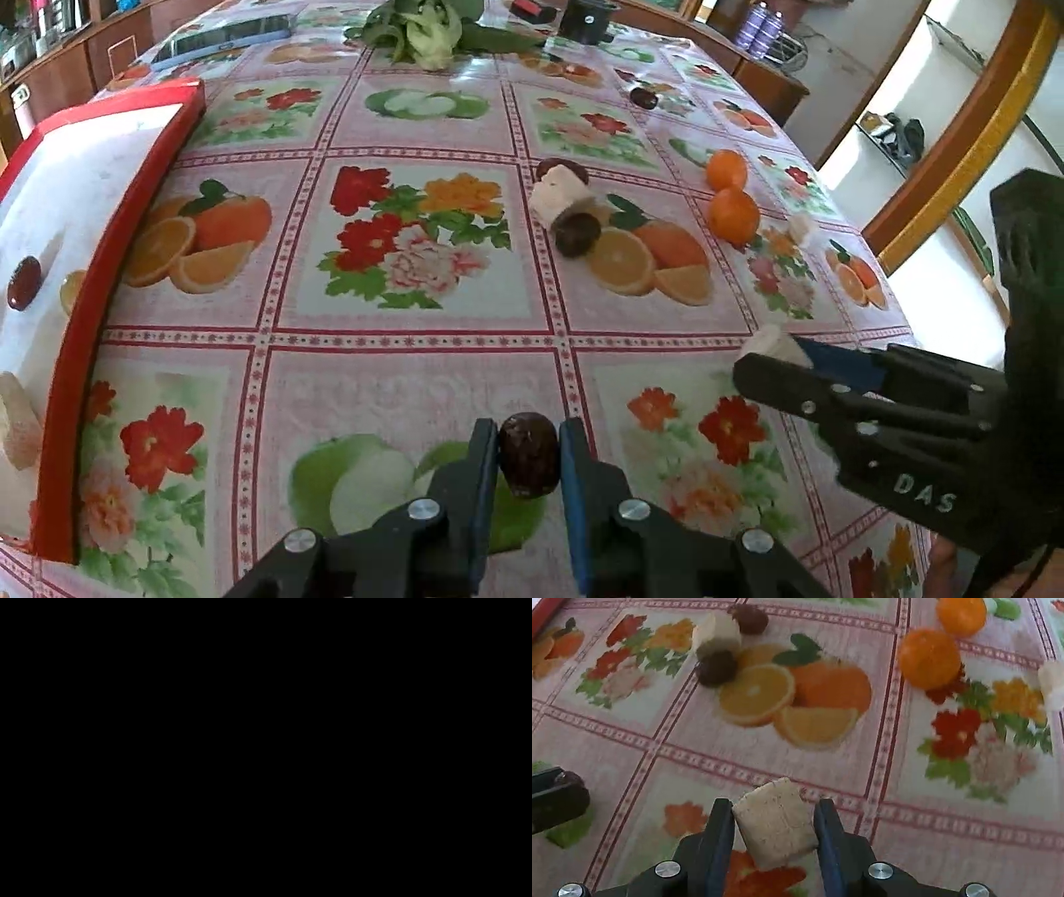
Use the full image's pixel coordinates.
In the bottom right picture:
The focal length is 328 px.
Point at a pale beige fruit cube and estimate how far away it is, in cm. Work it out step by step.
Location: (776, 827)
Endpoints: (763, 784), (794, 861)
Span in pixels = sqrt((794 - 763)^2 + (861 - 784)^2) = 83 px
Real span: about 2.8 cm
Depth = focal length * real span / span in pixels = 328 * 2.8 / 83 = 11.1 cm
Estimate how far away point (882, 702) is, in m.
0.174
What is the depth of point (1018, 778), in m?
0.135
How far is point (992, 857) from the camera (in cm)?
11.8
